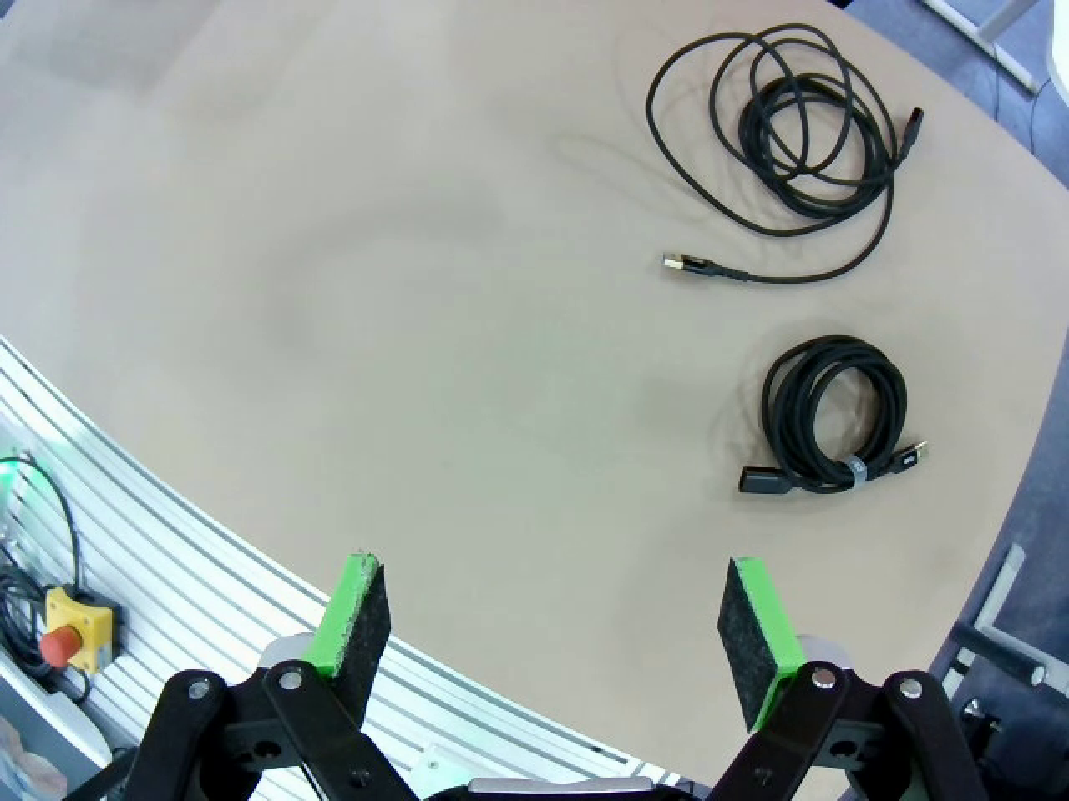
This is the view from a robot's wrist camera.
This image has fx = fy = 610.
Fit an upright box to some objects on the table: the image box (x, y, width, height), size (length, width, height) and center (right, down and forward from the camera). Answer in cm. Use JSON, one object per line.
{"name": "coiled black cable", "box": [738, 335, 189, 159], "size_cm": [14.4, 9.9, 2.5], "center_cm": [20.1, 0.8, 36.5]}
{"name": "coiled black cable", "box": [645, 23, 279, 261], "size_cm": [25.3, 19.5, 7.2], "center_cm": [17.2, -18.6, 34.9]}

